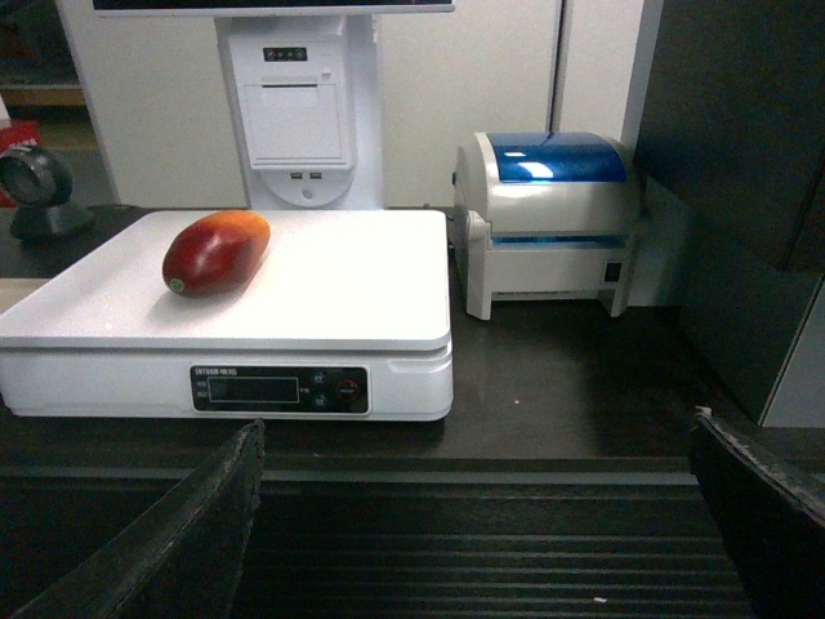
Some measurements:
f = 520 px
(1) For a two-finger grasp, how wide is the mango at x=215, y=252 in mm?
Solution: 77 mm
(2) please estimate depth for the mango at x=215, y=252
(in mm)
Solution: 396 mm
